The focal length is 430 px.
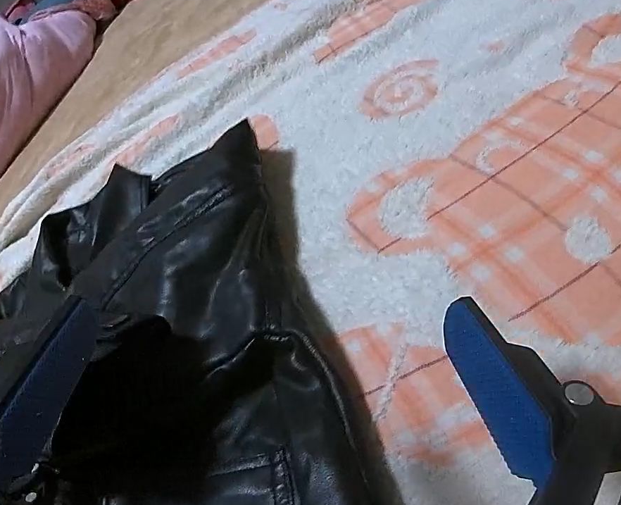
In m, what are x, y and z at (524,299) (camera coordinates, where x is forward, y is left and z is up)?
(0.190, -0.103, -0.026)

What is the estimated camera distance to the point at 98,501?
0.749 feet

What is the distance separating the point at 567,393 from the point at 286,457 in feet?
0.521

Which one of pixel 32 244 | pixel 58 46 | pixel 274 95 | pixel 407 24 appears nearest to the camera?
pixel 407 24

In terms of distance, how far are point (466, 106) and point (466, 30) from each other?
92 millimetres

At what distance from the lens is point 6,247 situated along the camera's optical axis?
0.544 m

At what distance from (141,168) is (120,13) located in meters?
1.217

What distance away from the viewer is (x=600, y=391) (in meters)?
0.151

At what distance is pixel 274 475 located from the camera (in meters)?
0.196

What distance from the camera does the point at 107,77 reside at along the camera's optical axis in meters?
0.825

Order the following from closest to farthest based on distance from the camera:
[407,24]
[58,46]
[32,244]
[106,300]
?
[106,300] → [407,24] → [32,244] → [58,46]

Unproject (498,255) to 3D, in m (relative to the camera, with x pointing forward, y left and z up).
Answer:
(0.209, -0.097, -0.004)

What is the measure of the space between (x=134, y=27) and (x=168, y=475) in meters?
1.146

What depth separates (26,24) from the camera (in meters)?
0.919

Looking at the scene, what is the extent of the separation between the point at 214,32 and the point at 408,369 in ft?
2.031

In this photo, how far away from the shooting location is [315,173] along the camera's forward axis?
0.318 meters

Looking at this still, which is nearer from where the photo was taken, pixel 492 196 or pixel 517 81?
pixel 492 196

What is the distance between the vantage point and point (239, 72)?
0.444 m

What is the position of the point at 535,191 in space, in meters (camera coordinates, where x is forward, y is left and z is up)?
(0.213, -0.125, 0.029)

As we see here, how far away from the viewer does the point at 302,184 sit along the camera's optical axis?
0.319 metres

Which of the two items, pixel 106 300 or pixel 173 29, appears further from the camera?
pixel 173 29

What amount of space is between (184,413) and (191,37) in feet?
2.134

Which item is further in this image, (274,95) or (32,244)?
(32,244)
